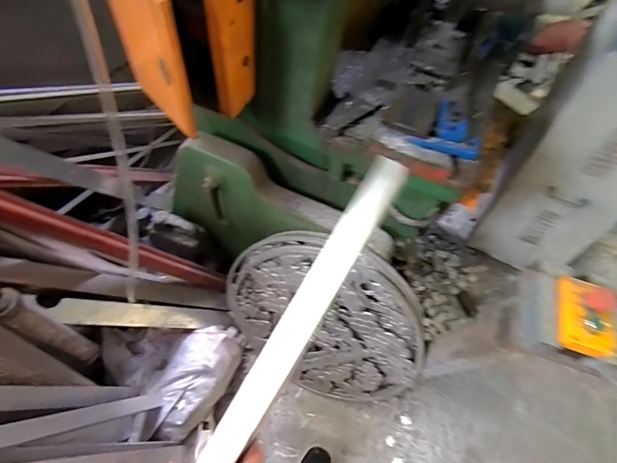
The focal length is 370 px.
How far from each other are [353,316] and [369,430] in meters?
0.464

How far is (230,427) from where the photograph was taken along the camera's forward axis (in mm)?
391

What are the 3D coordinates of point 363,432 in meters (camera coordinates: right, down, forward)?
(0.180, 0.664, 1.208)

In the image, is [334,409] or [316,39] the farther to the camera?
[334,409]

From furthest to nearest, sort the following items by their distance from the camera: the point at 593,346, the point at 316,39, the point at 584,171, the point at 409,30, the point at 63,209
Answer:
the point at 63,209 → the point at 584,171 → the point at 409,30 → the point at 316,39 → the point at 593,346

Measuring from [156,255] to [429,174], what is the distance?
0.833 metres

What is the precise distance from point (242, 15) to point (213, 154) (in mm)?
393

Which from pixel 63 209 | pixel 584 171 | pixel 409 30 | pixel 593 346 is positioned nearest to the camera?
pixel 593 346

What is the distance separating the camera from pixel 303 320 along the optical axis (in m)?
0.424

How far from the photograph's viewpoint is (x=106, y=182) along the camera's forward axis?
1325mm

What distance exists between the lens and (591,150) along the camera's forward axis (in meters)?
1.074

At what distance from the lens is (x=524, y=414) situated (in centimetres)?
118.9

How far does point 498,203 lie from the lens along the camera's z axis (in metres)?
1.342

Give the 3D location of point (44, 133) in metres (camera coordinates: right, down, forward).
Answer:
(-0.814, -0.302, 1.107)

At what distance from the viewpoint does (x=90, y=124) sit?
4.085 ft

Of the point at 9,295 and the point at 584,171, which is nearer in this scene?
the point at 9,295

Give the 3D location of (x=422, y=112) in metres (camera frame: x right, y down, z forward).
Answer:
(0.244, -0.256, 0.793)

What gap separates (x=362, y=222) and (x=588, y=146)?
0.989 meters

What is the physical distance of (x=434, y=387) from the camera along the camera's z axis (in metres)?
1.288

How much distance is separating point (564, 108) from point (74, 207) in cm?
158.5

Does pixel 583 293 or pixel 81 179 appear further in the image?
pixel 81 179

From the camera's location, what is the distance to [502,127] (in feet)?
3.355

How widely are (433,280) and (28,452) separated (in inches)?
52.65
